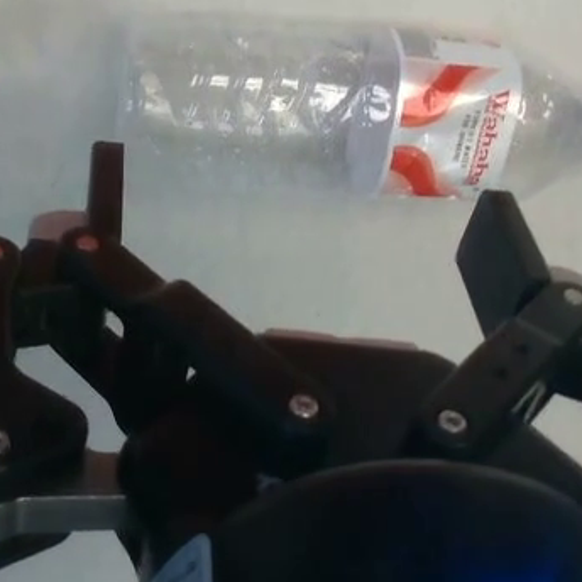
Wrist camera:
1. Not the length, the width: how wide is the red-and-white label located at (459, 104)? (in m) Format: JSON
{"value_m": 0.048}
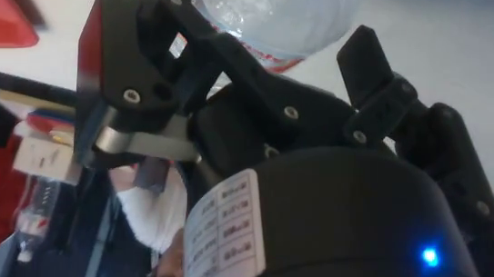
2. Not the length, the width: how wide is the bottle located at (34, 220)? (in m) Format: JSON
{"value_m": 0.089}
